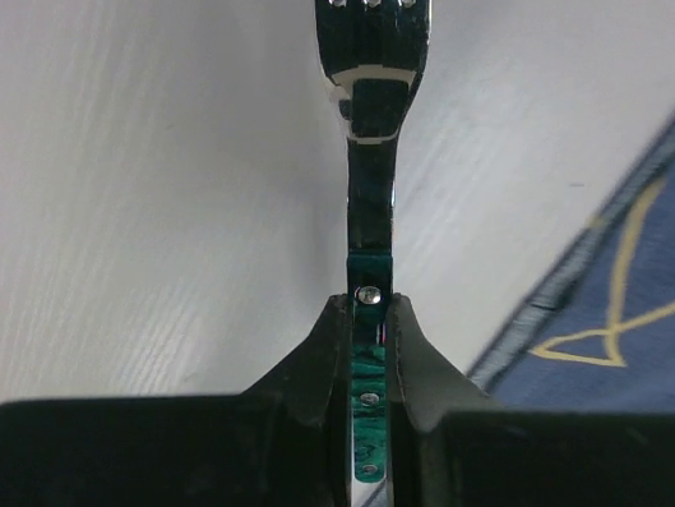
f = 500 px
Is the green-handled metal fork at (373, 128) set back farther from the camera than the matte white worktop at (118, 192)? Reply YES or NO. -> NO
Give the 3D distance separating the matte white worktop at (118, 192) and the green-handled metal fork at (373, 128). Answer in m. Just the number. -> 0.09
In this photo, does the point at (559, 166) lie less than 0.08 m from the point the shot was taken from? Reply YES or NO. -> NO
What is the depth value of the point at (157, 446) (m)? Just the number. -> 0.03
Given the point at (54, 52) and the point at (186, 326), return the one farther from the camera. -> point at (186, 326)
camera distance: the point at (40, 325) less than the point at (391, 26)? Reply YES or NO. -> NO
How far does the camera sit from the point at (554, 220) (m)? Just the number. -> 0.18
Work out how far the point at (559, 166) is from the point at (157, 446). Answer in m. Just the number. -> 0.16
